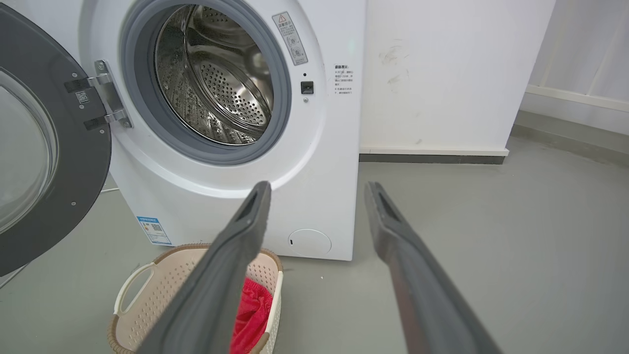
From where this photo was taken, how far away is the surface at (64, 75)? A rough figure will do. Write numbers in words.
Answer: forty-one centimetres
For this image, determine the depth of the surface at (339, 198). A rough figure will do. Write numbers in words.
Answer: fifty-four centimetres
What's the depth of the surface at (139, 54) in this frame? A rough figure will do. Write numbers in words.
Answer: forty-seven centimetres
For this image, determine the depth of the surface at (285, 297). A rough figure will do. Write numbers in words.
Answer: sixty-one centimetres
